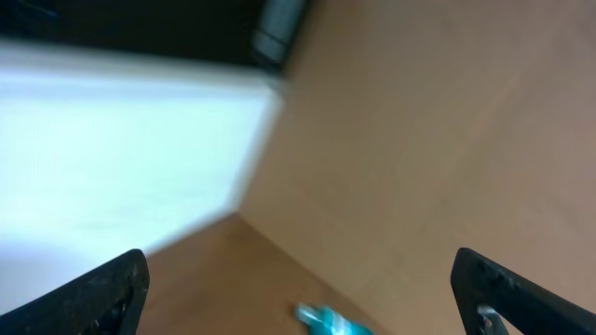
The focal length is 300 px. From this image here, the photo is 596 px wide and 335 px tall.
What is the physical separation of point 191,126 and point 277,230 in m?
0.39

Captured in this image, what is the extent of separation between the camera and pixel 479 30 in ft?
1.68

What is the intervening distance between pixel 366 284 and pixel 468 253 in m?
0.70

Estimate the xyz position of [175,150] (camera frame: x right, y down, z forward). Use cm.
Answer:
(-20.9, -2.8, 52.6)

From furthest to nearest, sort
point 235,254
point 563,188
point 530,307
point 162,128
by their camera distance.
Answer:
point 235,254 > point 563,188 > point 162,128 > point 530,307

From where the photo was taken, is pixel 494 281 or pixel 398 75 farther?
pixel 398 75

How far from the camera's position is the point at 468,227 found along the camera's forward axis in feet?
1.95

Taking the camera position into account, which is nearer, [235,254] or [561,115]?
[561,115]

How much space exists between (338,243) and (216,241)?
29.9 centimetres

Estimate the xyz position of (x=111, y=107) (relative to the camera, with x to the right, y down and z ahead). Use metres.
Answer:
(-0.229, -0.073, 0.373)

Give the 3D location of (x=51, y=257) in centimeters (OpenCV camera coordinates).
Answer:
(-33.2, 12.4, 40.7)

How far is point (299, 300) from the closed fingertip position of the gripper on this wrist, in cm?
65.3

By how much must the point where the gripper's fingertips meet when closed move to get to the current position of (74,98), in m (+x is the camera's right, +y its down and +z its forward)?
(-0.242, -0.110, 0.234)

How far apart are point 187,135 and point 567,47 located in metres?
0.63

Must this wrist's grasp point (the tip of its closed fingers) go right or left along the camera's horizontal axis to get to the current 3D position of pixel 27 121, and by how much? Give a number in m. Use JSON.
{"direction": "left", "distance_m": 0.267}

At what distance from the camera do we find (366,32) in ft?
1.94

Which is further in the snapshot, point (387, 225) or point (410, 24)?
point (387, 225)

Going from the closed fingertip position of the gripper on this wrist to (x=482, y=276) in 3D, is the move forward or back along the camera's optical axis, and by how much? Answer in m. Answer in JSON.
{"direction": "back", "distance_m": 0.018}

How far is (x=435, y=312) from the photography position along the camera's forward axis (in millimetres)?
665

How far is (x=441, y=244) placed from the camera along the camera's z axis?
624 millimetres

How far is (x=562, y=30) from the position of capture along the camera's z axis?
18.25 inches

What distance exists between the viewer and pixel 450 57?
0.54 metres

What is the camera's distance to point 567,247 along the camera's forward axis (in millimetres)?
530

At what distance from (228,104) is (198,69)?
112 millimetres

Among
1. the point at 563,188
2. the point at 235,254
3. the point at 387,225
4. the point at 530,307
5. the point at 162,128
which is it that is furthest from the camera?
the point at 235,254

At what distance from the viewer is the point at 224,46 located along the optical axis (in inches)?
20.97

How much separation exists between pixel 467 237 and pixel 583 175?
0.691ft
